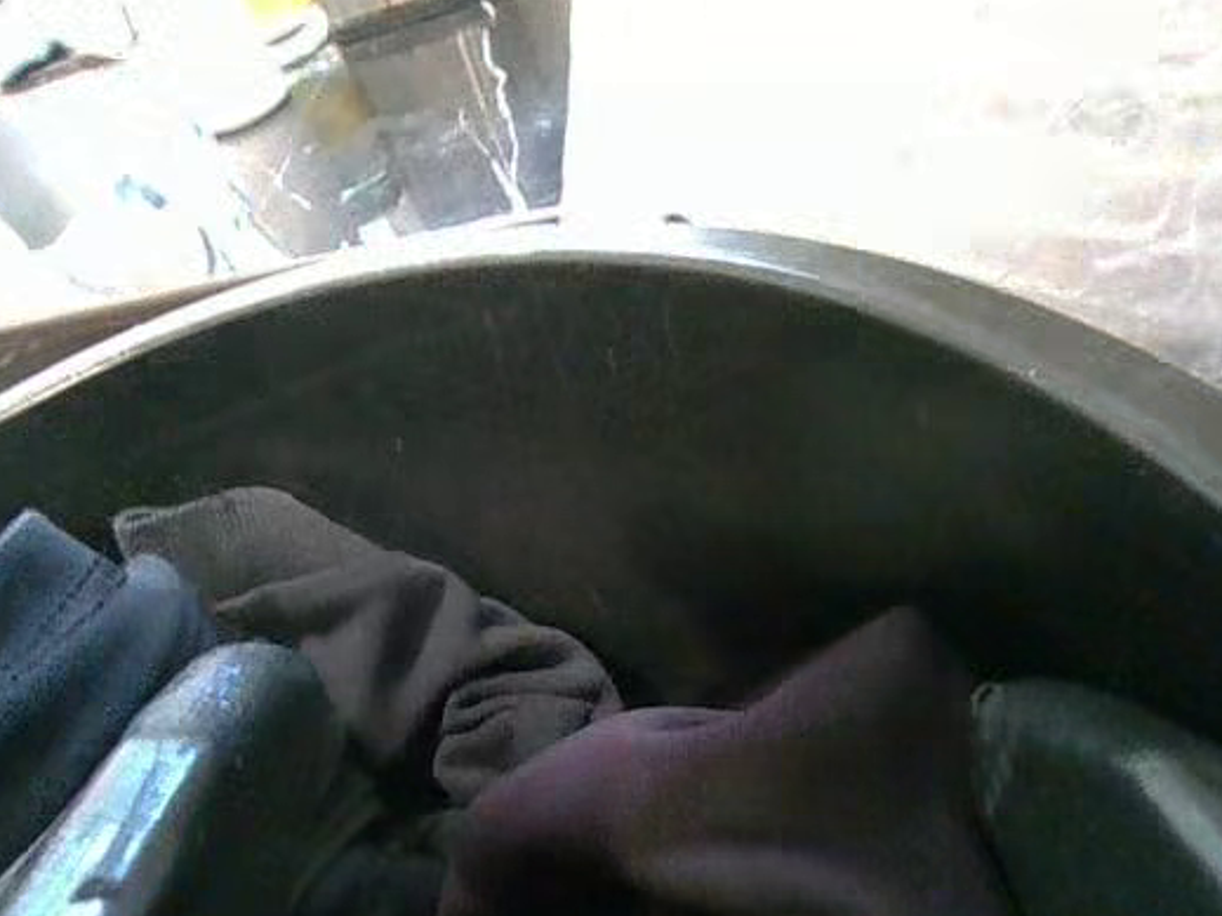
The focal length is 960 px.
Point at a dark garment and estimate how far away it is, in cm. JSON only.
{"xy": [709, 910], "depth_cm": 9.6}
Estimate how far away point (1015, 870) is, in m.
0.091
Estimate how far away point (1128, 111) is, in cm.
10.9
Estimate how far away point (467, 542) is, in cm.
19.1
